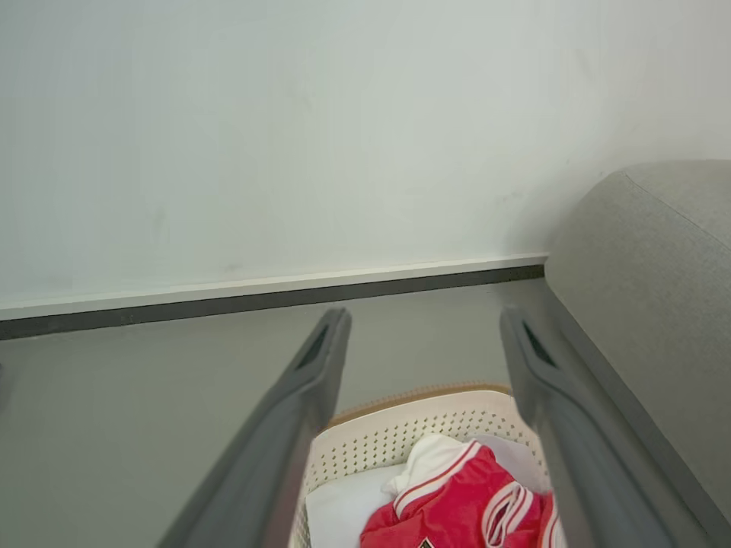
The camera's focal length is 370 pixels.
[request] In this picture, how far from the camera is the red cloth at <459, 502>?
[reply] 0.395 meters
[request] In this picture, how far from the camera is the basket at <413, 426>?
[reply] 0.445 meters
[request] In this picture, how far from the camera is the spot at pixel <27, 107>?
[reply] 0.469 meters
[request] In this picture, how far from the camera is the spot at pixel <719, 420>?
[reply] 0.353 meters
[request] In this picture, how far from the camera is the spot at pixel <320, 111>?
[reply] 0.528 meters
